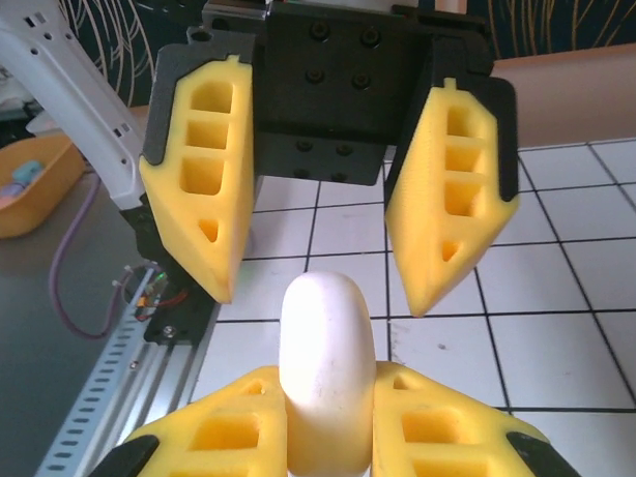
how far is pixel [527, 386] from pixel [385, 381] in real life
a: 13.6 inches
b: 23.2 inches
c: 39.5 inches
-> a
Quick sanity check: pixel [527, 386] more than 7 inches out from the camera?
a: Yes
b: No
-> a
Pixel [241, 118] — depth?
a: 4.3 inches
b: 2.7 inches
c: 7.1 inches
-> a
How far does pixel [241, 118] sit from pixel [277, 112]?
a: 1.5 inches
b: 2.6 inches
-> a
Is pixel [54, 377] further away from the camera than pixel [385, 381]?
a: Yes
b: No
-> a
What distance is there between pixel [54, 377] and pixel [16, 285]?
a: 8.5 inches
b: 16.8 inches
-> a
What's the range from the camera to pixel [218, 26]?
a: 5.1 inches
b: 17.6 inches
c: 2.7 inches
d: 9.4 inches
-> a
